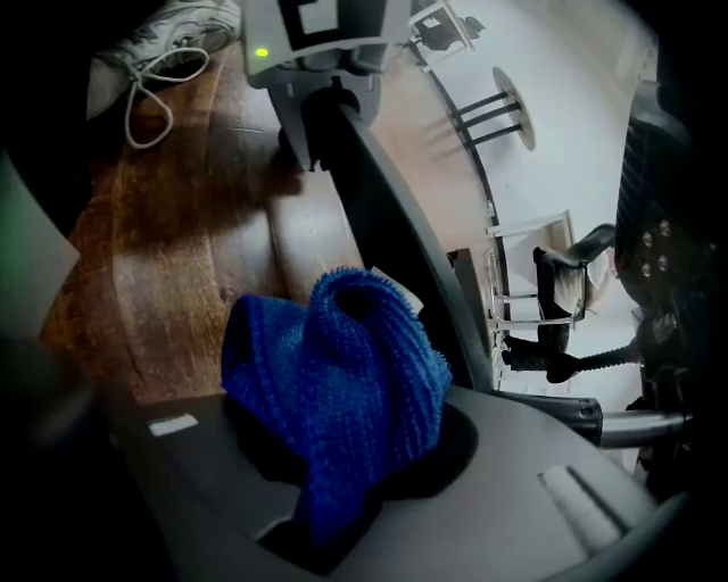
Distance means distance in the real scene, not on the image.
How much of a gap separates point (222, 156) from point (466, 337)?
279 mm

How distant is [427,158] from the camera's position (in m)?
0.519

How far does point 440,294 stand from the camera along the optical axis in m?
0.091

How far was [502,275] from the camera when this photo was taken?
1935 millimetres

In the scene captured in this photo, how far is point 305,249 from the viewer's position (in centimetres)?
19.3

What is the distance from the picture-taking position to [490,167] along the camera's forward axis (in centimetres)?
162.1

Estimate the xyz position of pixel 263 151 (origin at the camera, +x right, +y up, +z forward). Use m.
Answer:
(-0.120, 0.162, 0.159)

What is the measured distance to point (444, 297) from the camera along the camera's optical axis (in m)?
0.091

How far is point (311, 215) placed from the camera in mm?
201

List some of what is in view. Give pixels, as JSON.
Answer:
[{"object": "white lace-up shoe", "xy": [171, 40]}, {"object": "bunched blue knitted cloth", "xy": [336, 382]}]

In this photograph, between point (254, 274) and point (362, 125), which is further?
point (254, 274)

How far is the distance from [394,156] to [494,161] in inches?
92.28

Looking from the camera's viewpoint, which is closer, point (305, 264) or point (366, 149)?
point (366, 149)

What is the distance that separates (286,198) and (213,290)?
12.7 cm

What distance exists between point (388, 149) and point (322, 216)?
300mm

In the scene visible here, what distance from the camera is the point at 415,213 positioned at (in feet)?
0.330

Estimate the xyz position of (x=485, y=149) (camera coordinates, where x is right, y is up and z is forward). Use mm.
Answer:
(1570, 1742, 1559)

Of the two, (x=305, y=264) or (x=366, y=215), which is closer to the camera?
(x=366, y=215)
